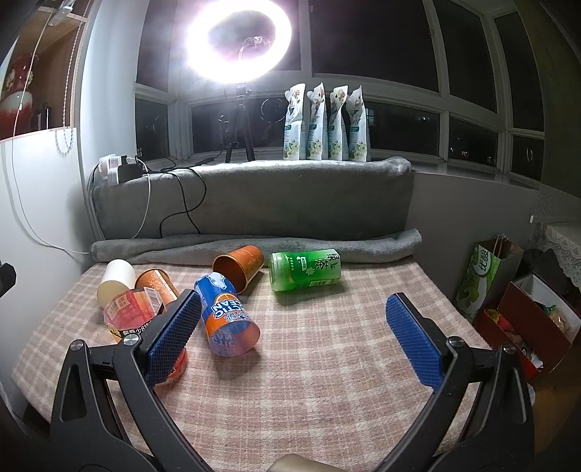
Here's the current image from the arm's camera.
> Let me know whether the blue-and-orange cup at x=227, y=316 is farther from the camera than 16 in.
no
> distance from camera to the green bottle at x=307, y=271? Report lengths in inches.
14.1 in
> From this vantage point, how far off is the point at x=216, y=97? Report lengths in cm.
102.6 cm
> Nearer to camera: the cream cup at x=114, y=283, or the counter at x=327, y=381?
the counter
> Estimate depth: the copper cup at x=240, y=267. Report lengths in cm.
35.1 cm
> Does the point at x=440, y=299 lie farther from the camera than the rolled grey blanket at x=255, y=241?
no
